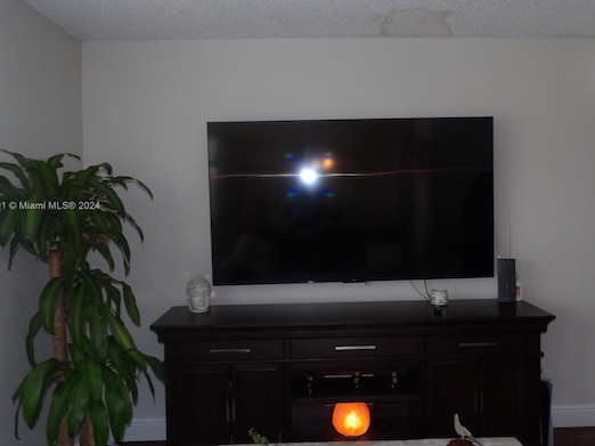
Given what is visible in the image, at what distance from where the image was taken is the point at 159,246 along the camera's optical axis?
126 inches

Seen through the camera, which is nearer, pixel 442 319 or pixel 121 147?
pixel 442 319

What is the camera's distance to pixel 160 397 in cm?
326

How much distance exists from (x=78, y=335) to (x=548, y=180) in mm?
2863

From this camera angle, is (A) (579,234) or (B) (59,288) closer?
(B) (59,288)

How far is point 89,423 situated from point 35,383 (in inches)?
16.4

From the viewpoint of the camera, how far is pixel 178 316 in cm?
293

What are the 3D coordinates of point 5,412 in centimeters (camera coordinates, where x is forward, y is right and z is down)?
(247, -140, 91)

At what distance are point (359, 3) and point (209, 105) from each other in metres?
1.15

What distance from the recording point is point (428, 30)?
2985 mm

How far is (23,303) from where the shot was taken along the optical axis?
264cm

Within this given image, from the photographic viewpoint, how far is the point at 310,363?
2.76 metres

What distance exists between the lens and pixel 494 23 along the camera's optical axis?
2.87 metres

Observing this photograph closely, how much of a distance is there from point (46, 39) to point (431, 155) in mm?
2328

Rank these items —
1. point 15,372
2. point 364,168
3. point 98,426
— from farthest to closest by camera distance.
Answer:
1. point 364,168
2. point 15,372
3. point 98,426

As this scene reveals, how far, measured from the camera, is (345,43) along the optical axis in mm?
3134

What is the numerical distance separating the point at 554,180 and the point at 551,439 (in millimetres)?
1575

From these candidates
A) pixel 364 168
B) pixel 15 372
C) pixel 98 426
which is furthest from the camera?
pixel 364 168

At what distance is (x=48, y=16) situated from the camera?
278 cm

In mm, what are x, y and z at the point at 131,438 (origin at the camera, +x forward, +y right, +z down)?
(3257, -1056, 1374)

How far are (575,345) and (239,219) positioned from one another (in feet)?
7.67

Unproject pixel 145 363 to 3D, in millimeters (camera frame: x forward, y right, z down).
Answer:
(2350, -704, 649)
